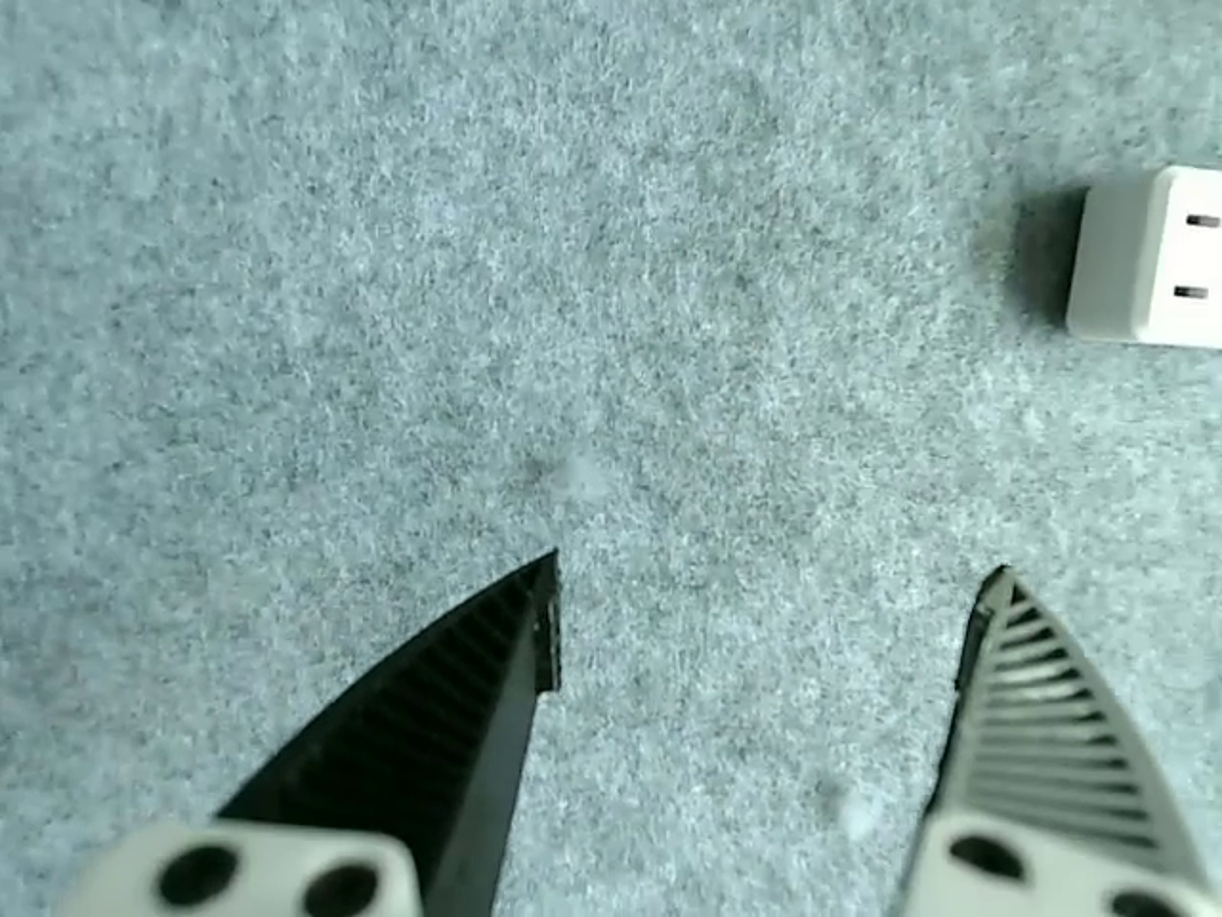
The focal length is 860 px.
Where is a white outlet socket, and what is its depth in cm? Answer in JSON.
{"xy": [1150, 258], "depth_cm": 14.5}
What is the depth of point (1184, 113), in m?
0.159
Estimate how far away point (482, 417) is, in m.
0.161
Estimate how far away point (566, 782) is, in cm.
17.5
